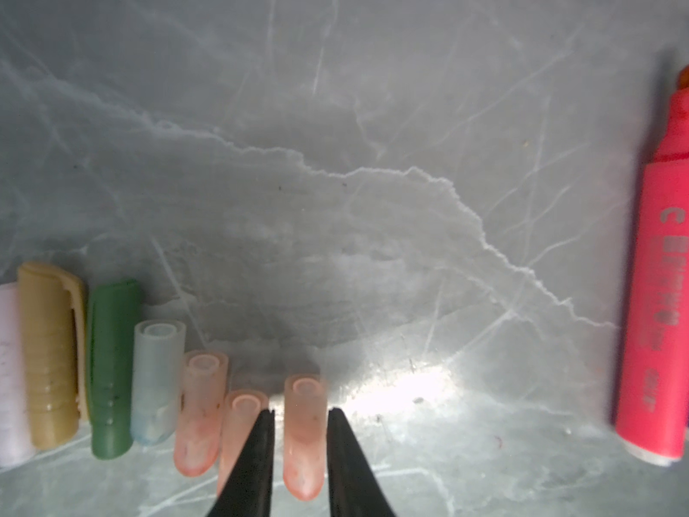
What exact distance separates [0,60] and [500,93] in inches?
6.22

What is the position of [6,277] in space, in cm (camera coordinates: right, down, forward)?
(-11.6, 0.6, 8.3)

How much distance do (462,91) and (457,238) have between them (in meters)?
0.045

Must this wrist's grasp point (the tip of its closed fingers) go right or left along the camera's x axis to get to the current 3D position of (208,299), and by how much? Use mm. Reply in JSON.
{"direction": "left", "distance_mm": 33}

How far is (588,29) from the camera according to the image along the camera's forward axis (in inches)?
4.10

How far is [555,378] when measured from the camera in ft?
0.401

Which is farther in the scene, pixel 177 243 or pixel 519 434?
pixel 519 434

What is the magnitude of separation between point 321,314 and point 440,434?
0.216 feet

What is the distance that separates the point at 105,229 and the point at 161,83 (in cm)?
4.8

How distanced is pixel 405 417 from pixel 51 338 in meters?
0.126

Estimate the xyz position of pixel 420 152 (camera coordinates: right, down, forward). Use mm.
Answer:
(24, -33, 101)

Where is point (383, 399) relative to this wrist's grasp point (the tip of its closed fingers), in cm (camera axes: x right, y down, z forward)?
(2.8, -0.2, 2.0)

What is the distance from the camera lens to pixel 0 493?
3.65 inches

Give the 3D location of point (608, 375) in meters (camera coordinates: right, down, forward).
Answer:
(0.098, 0.042, 0.126)

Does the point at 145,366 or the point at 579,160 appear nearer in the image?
the point at 145,366

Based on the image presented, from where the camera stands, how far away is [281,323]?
101 millimetres

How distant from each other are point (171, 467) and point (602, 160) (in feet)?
0.612

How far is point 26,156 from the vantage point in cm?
7.9

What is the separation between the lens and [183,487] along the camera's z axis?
105mm

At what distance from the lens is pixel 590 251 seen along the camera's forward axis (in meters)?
0.116

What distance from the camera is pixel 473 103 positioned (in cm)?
10.2

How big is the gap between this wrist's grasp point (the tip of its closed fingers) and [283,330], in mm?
30

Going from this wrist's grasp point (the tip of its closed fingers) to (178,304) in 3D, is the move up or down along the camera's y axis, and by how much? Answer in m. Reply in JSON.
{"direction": "up", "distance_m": 0.037}

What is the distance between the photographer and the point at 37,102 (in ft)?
0.256
